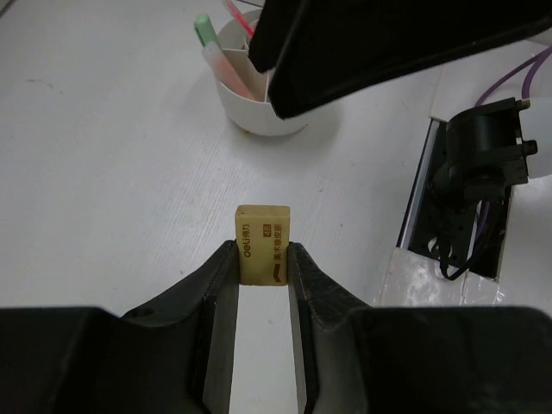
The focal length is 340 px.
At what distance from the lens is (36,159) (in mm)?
461

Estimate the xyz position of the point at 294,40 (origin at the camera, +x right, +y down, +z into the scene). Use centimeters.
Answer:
(0.5, -5.1, 9.9)

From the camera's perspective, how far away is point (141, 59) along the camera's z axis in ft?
1.698

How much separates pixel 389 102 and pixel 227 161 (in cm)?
25.4

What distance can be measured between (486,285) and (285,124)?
31.9 centimetres

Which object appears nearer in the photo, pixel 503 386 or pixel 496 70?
pixel 503 386

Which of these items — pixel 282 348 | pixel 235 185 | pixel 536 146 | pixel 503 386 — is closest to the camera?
pixel 503 386

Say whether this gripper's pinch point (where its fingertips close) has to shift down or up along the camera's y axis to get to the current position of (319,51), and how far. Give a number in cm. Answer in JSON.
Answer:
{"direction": "up", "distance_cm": 6.5}

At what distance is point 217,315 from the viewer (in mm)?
91

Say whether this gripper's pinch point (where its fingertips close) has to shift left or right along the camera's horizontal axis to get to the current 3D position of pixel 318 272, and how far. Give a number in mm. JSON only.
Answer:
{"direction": "right", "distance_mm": 18}

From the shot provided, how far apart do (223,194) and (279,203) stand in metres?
0.074

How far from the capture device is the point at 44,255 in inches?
16.50

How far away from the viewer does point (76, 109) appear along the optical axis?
1.600 ft

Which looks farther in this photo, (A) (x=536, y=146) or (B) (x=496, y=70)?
(B) (x=496, y=70)

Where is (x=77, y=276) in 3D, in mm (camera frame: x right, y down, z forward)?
(-247, 79, 411)

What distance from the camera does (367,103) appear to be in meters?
0.496

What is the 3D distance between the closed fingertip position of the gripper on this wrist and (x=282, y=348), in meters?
0.277

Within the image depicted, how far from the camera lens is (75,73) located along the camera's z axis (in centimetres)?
50.8

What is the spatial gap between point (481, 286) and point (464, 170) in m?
0.169

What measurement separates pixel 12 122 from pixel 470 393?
2.033 ft

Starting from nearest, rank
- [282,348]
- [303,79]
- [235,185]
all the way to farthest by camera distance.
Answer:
[303,79]
[282,348]
[235,185]

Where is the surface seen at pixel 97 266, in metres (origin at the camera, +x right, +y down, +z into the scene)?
(-0.225, 0.067, 0.415)

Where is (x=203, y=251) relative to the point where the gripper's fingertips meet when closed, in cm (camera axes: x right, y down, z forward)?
(-8.7, 3.3, 27.4)

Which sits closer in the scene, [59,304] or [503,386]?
[503,386]

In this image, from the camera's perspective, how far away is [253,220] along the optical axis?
13.4cm

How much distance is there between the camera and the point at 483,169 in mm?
325

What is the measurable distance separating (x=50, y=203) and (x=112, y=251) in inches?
4.45
